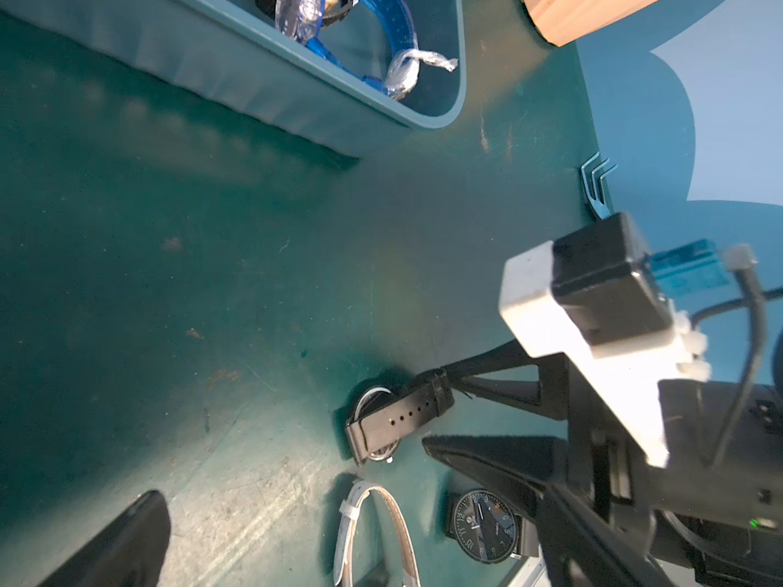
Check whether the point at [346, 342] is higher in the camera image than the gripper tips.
yes

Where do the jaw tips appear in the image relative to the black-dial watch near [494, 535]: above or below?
above

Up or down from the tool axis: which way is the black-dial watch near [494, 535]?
down

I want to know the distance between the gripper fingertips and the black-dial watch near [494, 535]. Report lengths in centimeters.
19.0

